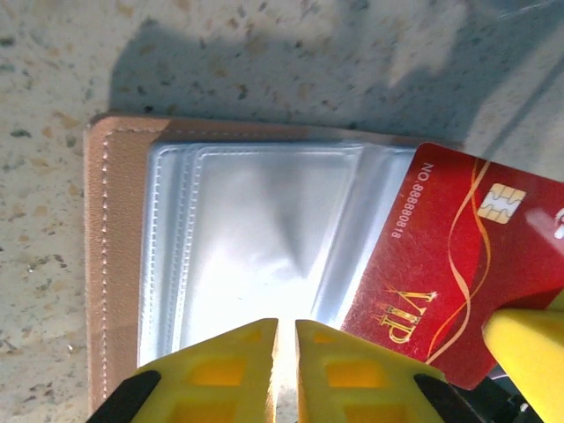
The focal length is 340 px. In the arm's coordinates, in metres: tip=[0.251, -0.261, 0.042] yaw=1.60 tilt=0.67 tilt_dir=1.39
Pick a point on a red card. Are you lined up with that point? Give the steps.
Red card: pixel (458, 256)
Going straight down, the gripper lands at: (243, 288)
Offset right in the image ~ 0.060 m
Offset up in the image ~ 0.005 m
Image right, in the arm's axes = (cos(yaw), sin(yaw)) = (cos(1.60), sin(1.60)) = (-0.029, 1.000)
Image up, in the arm's axes = (-sin(yaw), cos(yaw)) = (-1.000, -0.029)
Move = offset right * image right + offset up * image up = 0.060 * (-0.029, 1.000) + 0.005 * (-1.000, -0.029) = (-0.007, 0.060) m
Target = tip + move = (0.251, -0.261) + (-0.007, 0.060) = (0.244, -0.201) m
Distance to move = sqrt((-0.007)**2 + 0.060**2) = 0.060 m
Lined up (within 0.02 m)? 0.060 >= 0.02, so no
